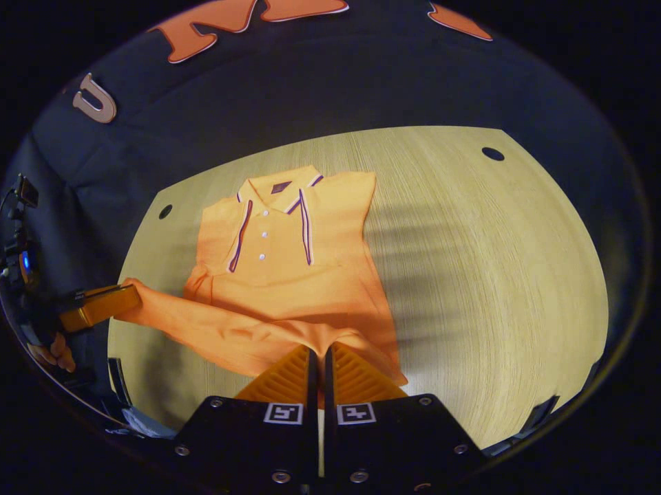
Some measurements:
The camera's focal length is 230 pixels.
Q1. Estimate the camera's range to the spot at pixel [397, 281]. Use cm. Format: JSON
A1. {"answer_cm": 25.6}

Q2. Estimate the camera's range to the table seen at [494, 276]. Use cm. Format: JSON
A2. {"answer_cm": 22.4}

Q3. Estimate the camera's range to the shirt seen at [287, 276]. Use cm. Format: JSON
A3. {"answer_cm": 28.9}

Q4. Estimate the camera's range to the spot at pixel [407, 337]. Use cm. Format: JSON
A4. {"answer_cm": 21.6}

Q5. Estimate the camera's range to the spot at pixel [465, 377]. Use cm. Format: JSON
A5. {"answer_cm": 17.1}

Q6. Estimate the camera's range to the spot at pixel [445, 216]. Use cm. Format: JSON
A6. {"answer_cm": 29.0}

